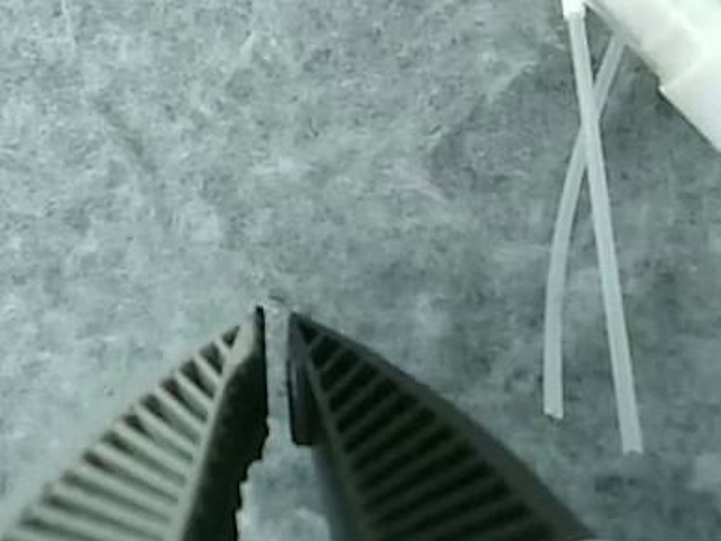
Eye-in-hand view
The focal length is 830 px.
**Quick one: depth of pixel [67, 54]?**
About 184 millimetres.

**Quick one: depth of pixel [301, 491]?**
About 160 millimetres.

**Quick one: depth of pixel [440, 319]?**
About 161 millimetres.

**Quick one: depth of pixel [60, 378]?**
About 171 millimetres.

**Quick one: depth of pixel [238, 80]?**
About 176 millimetres.

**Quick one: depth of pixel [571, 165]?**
About 160 millimetres.

